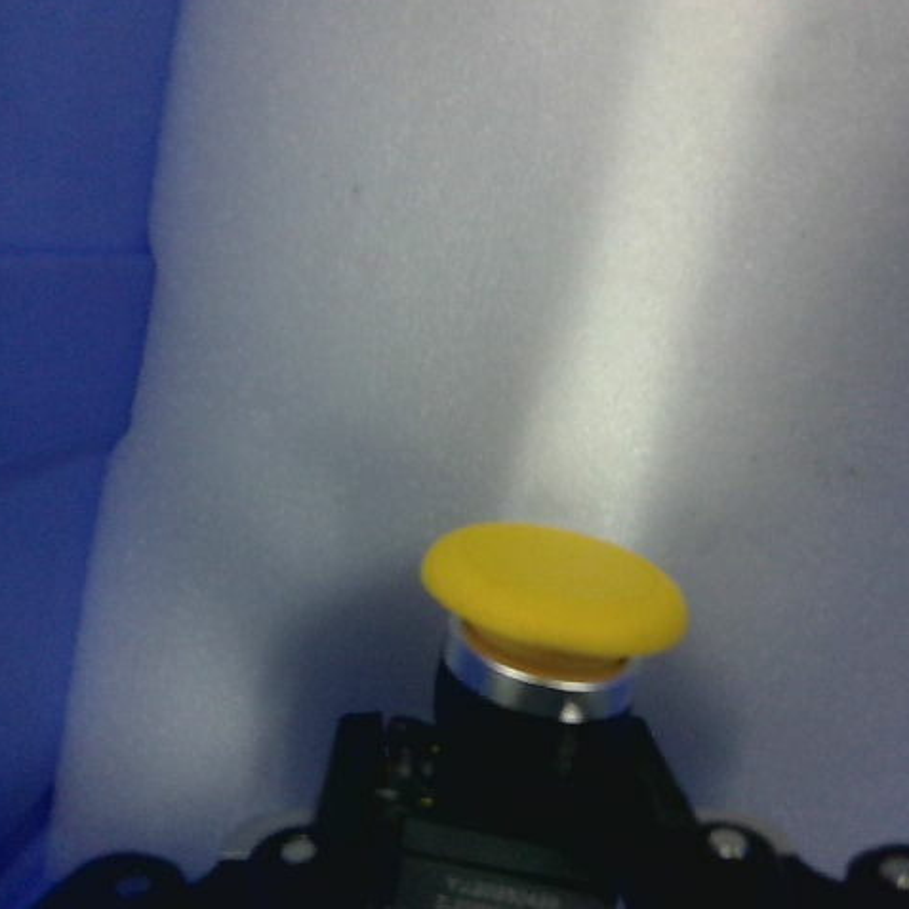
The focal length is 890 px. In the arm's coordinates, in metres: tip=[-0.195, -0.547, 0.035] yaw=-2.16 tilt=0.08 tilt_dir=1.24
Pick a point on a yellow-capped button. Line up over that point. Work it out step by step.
Yellow-capped button: pixel (555, 599)
Going straight down, the gripper lands at: (490, 770)
Error right in the image ≈ 0.010 m
Error up in the image ≈ 0.039 m
Image right, in the arm's axes = (cos(yaw), sin(yaw)) = (cos(-2.16), sin(-2.16)) = (-0.556, -0.831)
Image up, in the arm's axes = (-sin(yaw), cos(yaw)) = (0.831, -0.556)
Move = error right × image right + error up × image up = 0.010 × (-0.556, -0.831) + 0.039 × (0.831, -0.556) = (0.027, -0.030) m
Target = tip + move = (-0.195, -0.547) + (0.027, -0.030) = (-0.168, -0.577) m
Length of the move = √(0.027² + (-0.030)²) = 0.040 m
Lined up before the move (within 0.02 m)? 0.040 ≥ 0.02, so no
